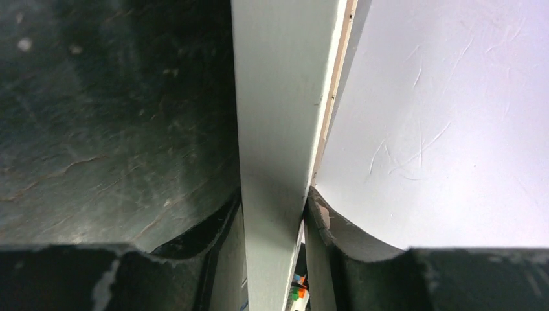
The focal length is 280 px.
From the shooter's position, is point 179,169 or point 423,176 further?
point 423,176

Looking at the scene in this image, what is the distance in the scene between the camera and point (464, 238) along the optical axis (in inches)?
28.92

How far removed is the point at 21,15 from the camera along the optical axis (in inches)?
2.86

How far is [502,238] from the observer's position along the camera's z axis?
0.707m

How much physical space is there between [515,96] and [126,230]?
2.665 ft

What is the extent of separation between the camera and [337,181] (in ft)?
2.673

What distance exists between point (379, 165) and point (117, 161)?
0.734 meters

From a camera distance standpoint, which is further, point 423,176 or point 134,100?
point 423,176

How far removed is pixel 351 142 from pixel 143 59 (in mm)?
710

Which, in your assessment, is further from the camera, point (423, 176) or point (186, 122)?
point (423, 176)

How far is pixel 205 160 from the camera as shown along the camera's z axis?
18.6 centimetres

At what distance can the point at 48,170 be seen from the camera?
92mm

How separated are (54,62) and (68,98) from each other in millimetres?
12

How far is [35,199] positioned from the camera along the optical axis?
92 millimetres

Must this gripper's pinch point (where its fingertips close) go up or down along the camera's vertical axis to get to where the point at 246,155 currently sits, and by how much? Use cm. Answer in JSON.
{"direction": "up", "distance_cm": 1.9}

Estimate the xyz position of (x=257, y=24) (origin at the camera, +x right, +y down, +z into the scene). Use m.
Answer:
(-0.006, -0.036, 0.076)

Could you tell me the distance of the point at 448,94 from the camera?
26.65 inches

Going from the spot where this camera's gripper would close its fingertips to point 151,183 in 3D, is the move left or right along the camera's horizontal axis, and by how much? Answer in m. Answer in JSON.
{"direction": "left", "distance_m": 0.064}

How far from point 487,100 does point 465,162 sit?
0.505ft

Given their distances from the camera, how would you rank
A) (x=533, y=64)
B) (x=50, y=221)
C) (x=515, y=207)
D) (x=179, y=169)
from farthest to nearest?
(x=515, y=207) → (x=533, y=64) → (x=179, y=169) → (x=50, y=221)

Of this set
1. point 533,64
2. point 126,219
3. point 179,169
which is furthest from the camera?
point 533,64

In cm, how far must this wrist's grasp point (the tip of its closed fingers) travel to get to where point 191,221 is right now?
8.2

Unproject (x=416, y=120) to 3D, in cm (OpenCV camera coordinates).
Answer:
(35.2, -9.3, 71.2)

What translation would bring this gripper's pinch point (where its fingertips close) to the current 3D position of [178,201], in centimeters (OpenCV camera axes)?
(-6.0, 0.9, 2.3)

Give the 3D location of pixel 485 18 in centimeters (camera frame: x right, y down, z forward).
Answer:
(46.6, -31.1, 62.4)

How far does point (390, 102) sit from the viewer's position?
0.721m

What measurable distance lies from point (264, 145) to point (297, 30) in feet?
0.136
